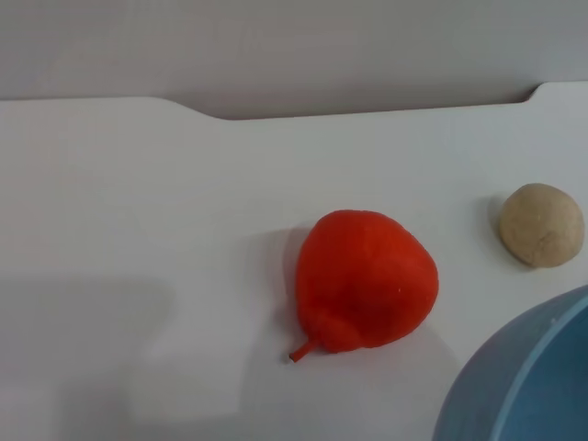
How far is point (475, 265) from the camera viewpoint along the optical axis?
1.334 feet

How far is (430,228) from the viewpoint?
1.350ft

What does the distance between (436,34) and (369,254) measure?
0.715 feet

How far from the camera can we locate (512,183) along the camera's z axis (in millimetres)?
468

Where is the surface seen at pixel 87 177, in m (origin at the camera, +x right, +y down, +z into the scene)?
(-0.121, -0.027, 0.340)

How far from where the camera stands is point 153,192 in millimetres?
350

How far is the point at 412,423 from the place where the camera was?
327 mm

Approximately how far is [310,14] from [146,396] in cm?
25.7

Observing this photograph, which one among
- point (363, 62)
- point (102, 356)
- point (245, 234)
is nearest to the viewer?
point (102, 356)

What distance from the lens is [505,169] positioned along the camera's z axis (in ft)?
1.56

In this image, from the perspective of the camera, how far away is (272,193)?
14.97 inches

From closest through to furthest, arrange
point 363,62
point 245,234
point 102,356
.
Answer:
point 102,356
point 245,234
point 363,62

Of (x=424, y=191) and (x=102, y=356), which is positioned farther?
(x=424, y=191)

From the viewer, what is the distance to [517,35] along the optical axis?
466mm

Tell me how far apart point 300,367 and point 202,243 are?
0.10 meters

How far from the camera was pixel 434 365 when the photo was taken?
35.2 centimetres

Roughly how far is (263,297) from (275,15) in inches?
7.16

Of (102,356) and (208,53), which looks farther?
(208,53)

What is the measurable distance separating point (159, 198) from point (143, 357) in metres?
0.10

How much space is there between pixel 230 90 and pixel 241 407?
0.759ft

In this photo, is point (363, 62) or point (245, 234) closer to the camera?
point (245, 234)

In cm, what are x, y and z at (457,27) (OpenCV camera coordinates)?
(13.0, -15.0, 43.2)

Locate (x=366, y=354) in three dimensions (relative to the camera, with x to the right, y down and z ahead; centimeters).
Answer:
(4.7, 8.0, 34.0)
